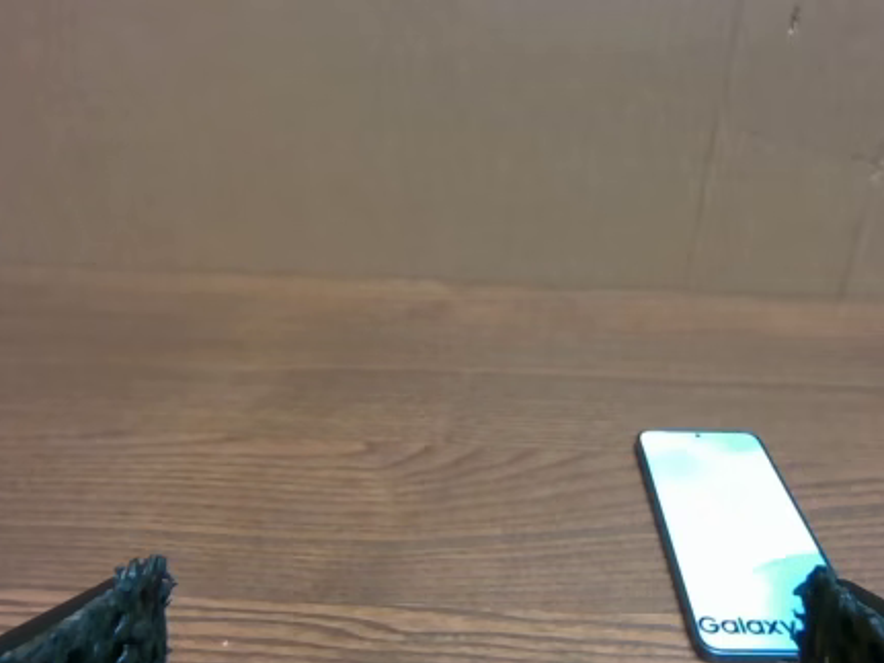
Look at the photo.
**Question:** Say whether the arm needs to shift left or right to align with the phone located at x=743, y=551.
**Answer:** right

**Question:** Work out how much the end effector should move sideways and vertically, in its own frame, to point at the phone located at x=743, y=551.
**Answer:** right 12.3 centimeters, down 14.9 centimeters

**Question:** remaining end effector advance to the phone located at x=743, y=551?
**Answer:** approx. 18.1 centimeters

